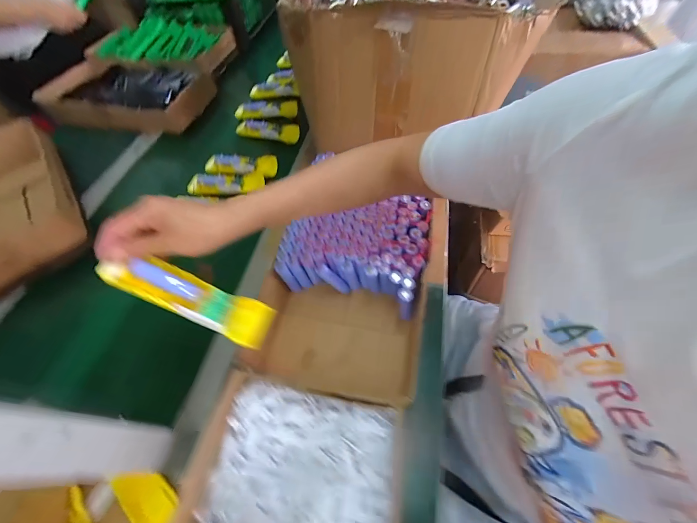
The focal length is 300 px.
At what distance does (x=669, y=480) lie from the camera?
6.74 inches

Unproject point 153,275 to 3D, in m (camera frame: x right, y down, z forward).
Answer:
(-0.200, 0.015, 0.303)

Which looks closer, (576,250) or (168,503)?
(576,250)

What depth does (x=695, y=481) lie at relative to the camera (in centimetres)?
16.1

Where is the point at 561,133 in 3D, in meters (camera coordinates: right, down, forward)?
(0.141, -0.085, 0.196)

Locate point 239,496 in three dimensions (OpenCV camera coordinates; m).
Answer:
(-0.122, 0.262, 0.329)

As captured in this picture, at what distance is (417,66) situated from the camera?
18.27 inches

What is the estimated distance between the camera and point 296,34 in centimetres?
45.9

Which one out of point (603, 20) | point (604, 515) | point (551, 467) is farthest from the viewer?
point (603, 20)

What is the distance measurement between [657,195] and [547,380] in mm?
146

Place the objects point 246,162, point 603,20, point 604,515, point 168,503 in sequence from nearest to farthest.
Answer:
1. point 604,515
2. point 168,503
3. point 246,162
4. point 603,20

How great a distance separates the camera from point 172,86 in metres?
0.734

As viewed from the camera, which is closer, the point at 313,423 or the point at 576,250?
the point at 576,250

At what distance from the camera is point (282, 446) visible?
0.356 metres

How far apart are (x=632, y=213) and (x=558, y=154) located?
56 mm

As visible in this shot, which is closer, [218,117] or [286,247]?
[286,247]

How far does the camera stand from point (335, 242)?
18.11 inches

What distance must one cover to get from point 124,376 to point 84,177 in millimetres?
496

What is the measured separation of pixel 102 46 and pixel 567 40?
5.194 feet

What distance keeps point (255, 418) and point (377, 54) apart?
53.9 centimetres

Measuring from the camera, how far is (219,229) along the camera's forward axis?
0.318m

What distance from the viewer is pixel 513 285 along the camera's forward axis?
0.246 m

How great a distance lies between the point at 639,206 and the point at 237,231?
1.087 feet
